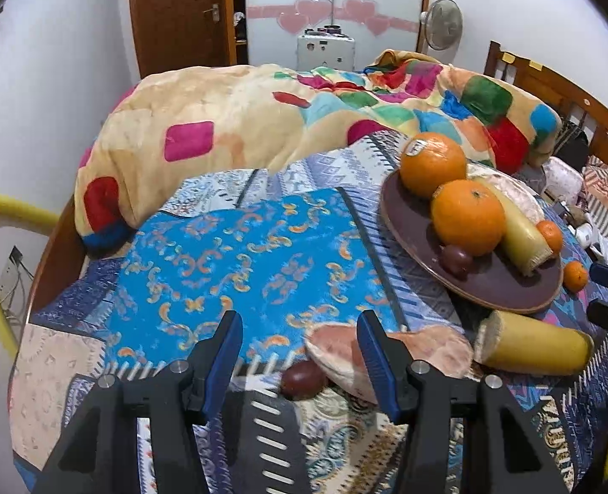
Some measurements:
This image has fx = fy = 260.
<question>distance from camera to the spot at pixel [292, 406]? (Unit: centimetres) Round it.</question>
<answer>12 cm.</answer>
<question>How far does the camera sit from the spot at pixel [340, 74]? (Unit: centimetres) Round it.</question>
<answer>83 cm.</answer>
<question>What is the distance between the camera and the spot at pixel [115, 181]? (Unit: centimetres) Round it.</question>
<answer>39 cm.</answer>
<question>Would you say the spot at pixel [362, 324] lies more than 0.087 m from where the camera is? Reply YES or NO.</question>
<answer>YES.</answer>
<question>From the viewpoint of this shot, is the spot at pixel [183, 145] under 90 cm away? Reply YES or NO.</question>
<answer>YES.</answer>
